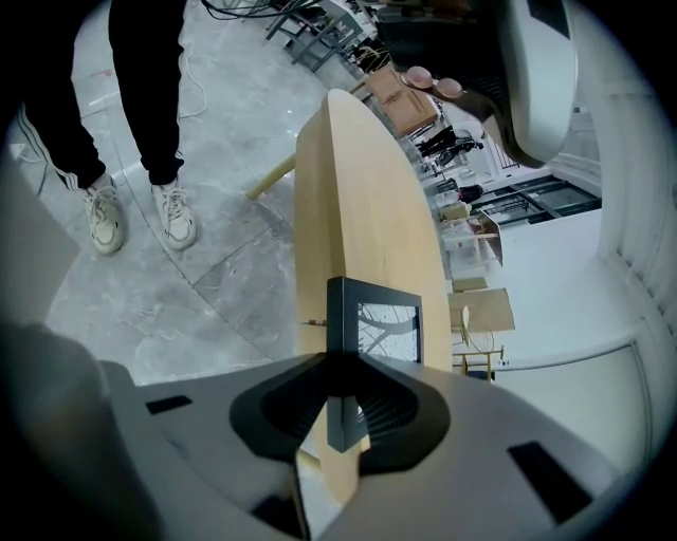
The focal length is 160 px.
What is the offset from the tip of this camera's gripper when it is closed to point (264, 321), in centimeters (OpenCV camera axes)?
(-26.4, 11.4, 42.2)

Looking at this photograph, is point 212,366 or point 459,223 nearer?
point 212,366

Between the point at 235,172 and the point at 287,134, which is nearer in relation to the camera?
the point at 235,172

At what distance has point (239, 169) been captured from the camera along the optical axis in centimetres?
51.0

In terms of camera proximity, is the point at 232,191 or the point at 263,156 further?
the point at 263,156

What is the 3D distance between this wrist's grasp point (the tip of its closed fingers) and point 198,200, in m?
0.625

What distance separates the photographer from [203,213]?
41.1 centimetres

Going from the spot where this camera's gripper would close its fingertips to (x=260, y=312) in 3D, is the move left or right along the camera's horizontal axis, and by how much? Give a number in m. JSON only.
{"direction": "left", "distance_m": 0.277}

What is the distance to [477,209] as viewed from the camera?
12.727 ft

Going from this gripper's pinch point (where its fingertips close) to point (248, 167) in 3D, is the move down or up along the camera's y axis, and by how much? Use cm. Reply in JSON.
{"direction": "up", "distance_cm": 49.9}

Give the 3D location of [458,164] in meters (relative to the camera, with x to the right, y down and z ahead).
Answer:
(4.940, -4.665, 5.056)

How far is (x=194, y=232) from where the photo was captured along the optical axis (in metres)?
0.383

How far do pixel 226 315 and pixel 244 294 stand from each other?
0.299 feet

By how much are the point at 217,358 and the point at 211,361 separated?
0.022m

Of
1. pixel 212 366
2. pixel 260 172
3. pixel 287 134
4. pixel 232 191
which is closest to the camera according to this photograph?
pixel 212 366

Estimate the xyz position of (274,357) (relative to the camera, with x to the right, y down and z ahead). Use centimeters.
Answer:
(-24.0, 30.0, 51.8)

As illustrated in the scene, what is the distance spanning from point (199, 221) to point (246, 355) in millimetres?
461

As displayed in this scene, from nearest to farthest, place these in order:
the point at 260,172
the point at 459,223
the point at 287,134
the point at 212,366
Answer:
the point at 212,366
the point at 260,172
the point at 287,134
the point at 459,223

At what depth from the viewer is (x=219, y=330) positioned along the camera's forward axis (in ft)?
1.338

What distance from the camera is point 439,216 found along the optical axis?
2.683 metres

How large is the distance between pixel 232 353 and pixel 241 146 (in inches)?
32.00

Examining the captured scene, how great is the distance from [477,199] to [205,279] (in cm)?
666.8

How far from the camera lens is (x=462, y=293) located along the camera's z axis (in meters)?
1.906

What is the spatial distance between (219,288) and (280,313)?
0.771ft

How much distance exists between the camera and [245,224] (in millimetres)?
522

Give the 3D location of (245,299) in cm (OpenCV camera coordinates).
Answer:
(-31.9, 8.3, 49.0)

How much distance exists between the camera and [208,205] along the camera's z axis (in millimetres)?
425
